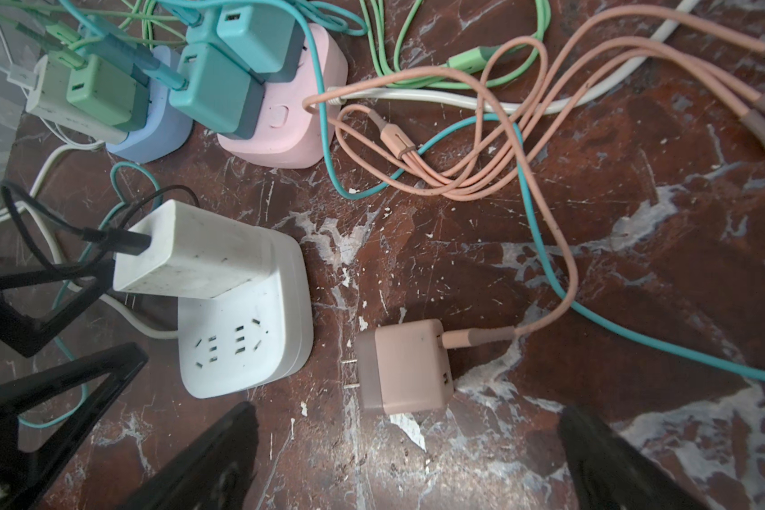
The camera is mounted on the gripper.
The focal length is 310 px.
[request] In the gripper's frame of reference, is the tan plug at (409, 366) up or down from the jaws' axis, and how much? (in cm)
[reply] Go 3.5 centimetres down.
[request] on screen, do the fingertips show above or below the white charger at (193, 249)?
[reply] The fingertips appear below the white charger at (193, 249) in the shot.
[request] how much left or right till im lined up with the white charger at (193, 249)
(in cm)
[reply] 10.4 centimetres to the left.
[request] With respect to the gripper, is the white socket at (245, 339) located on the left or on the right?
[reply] Confirmed: left.
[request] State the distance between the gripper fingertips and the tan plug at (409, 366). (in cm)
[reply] approx 6.1 centimetres
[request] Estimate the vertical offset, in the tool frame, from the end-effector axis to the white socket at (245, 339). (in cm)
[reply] The gripper should go 5.2 centimetres down.
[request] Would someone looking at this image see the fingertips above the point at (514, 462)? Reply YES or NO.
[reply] YES.
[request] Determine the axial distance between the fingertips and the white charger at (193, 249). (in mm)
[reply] That'd be 74 millimetres.
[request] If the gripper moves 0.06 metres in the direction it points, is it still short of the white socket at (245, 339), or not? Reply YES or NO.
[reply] YES
